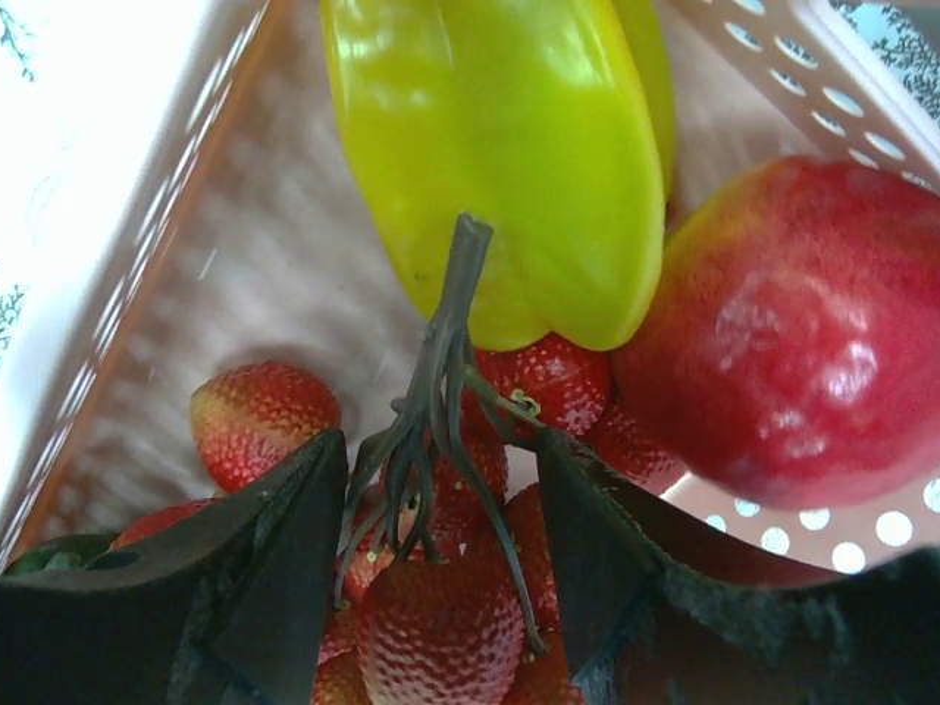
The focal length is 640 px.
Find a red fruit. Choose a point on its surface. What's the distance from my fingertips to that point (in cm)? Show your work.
Where the fingertips would meet: pixel (440, 438), depth: about 14.9 cm
Red fruit: pixel (811, 363), depth: about 11.3 cm
Ahead = object depth - fingertip depth = 11.3 - 14.9 = -3.6 cm
Right of the fingertips: about 6.7 cm
Down from the fingertips: about -1.8 cm
Total distance = sqrt(ahead^2 + right^2 + down^2) = sqrt((-3.6)^2 + 6.7^2 + (-1.8)^2) = 7.8 cm
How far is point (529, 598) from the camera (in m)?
0.152
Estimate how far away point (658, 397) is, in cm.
13.7
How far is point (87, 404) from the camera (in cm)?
16.8
